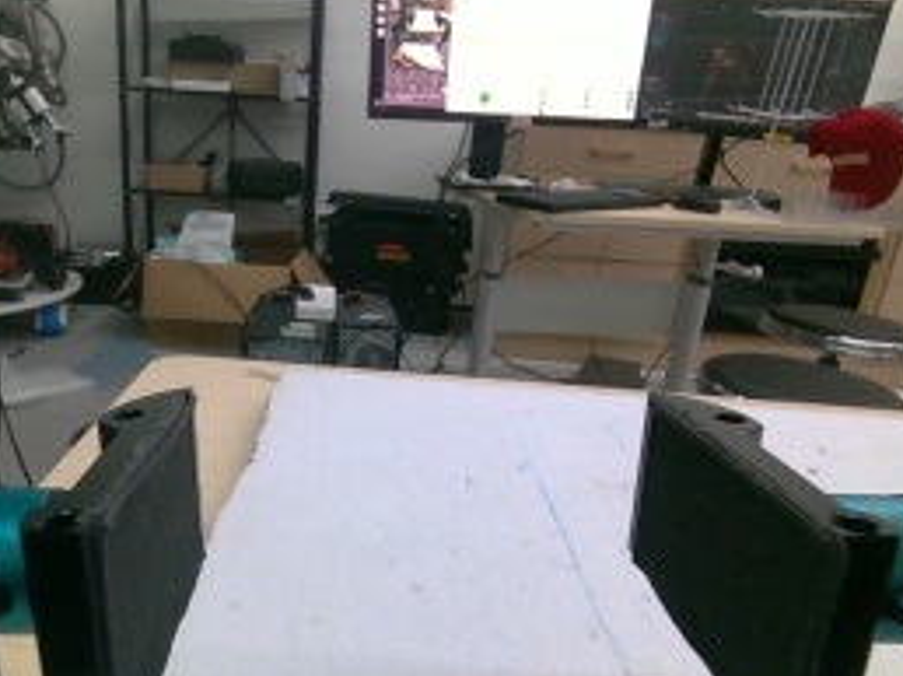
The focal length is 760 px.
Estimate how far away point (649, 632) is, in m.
0.249
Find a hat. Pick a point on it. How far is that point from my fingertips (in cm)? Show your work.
Where the fingertips would meet: at (411, 460), depth: about 11.4 cm
Hat: at (862, 138), depth: about 151.1 cm
Forward = object depth - fingertip depth = 151.1 - 11.4 = 139.7 cm
Right of the fingertips: about 102.4 cm
Down from the fingertips: about -55.2 cm
Distance = sqrt(forward^2 + right^2 + down^2) = sqrt(139.7^2 + 102.4^2 + (-55.2)^2) = 181.8 cm
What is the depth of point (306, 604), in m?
0.254
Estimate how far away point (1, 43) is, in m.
2.605
